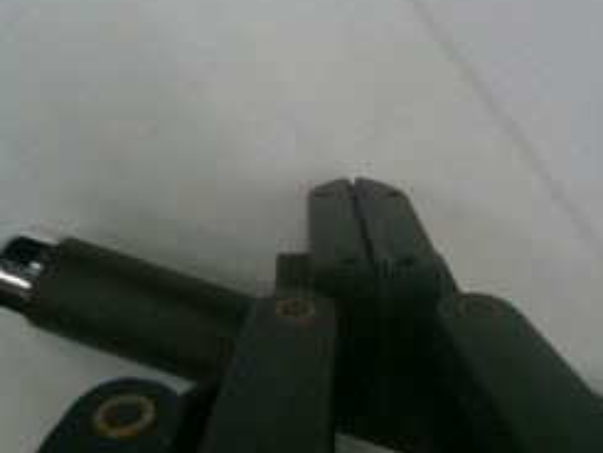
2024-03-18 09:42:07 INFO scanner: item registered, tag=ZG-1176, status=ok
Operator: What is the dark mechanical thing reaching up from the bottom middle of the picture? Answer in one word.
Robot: Gripper
Operator: How far back from the lens is the dark rod at column 129, row 304? Reply in plain English.
Robot: Approximately 8.8 centimetres.
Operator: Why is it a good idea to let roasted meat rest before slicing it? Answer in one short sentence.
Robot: Resting helps the meat hold on to its juices when it is cut.
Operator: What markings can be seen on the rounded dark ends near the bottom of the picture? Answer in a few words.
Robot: Gold-coloured rings
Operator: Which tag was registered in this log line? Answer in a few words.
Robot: ZG-1176
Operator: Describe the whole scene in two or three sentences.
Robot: A dark robot gripper with its jaws close together reaches in from the bottom of the picture over a plain, pale surface. A dark cylinder with a shiny, silvery end lies at the left, partly hidden by the gripper. A faint line runs diagonally across the surface at the upper right.
